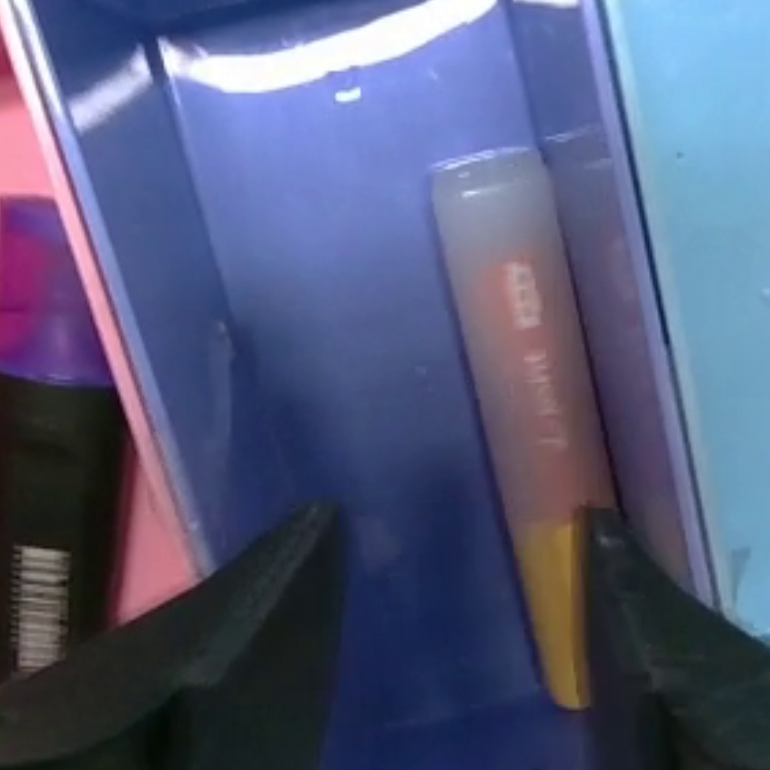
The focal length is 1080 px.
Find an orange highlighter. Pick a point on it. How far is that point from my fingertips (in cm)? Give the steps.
Where the fingertips would meet: pixel (454, 529), depth ≈ 14.9 cm
Orange highlighter: pixel (503, 255), depth ≈ 20.6 cm
Ahead = object depth - fingertip depth = 20.6 - 14.9 = 5.7 cm
Right of the fingertips ≈ 0.7 cm
Down from the fingertips ≈ -4.6 cm
Distance = √(ahead² + right² + down²) = √(5.7² + 0.7² + (-4.6)²) = 7.4 cm
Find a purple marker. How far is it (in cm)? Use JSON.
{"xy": [55, 419], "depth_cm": 20.2}
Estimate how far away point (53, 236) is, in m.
0.194
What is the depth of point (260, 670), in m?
0.100
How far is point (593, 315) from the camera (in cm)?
19.8
